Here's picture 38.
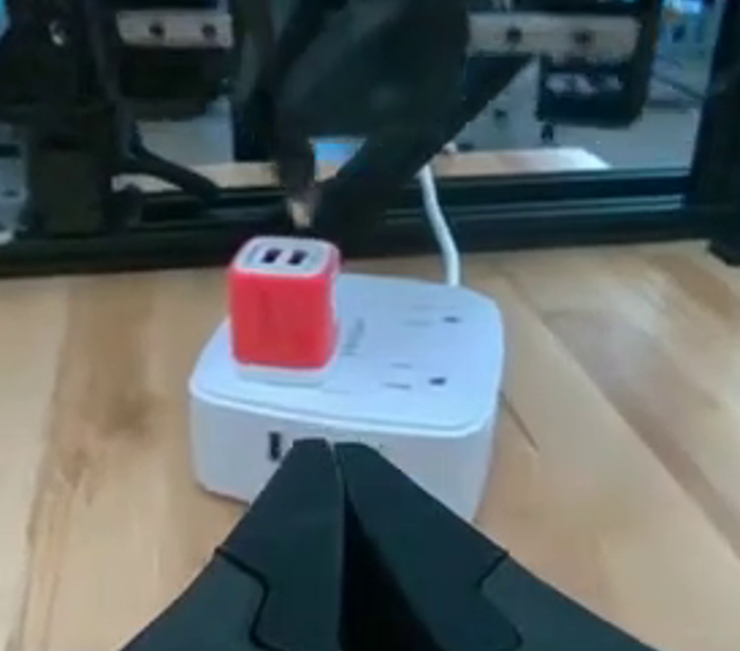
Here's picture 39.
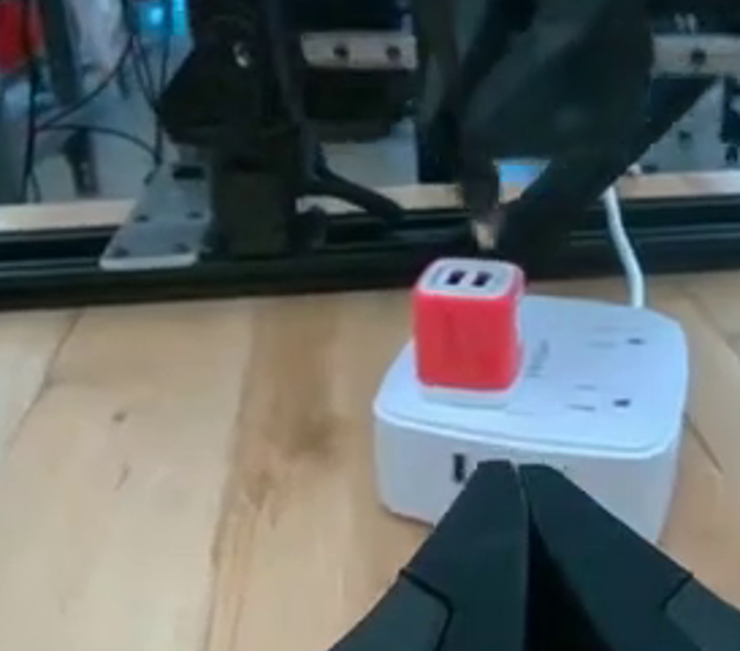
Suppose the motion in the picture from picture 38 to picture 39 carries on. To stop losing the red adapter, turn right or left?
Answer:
right
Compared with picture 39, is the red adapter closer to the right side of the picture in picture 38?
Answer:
no
